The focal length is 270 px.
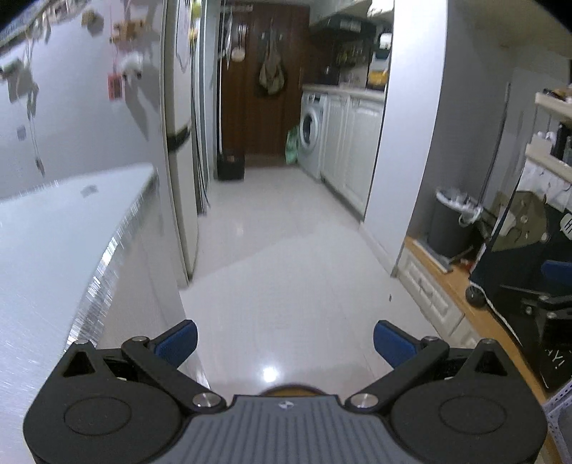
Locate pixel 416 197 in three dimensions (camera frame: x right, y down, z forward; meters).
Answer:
(0.610, -0.294, 1.116)

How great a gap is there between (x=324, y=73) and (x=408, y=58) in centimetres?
156.5

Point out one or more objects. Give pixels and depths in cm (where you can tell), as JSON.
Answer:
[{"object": "dark grey trash bin", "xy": [451, 223], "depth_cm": 100.7}, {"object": "white tiled floor", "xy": [286, 257], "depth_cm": 147.5}, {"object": "brown door", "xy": [265, 82], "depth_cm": 242.5}, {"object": "fridge", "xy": [179, 143], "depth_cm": 92.8}, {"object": "white counter", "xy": [54, 243]}, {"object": "dark bag", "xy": [529, 271]}]

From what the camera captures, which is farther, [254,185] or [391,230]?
[254,185]

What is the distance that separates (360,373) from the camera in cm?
91.6

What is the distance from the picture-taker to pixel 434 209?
3.747ft

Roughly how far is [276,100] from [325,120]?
0.910 meters

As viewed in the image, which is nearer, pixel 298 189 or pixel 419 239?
pixel 419 239

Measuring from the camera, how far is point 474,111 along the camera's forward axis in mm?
836

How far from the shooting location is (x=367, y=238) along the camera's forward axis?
5.315 ft

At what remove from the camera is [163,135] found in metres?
0.816

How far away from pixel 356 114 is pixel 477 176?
0.916 m

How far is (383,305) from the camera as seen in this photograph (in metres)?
1.210

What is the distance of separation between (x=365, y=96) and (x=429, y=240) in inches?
38.83

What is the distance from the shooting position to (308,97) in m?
2.266

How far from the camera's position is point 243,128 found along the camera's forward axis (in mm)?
2710

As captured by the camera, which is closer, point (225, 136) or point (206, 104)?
point (206, 104)

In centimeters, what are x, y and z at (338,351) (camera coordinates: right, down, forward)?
(20.7, 36.0, 99.9)
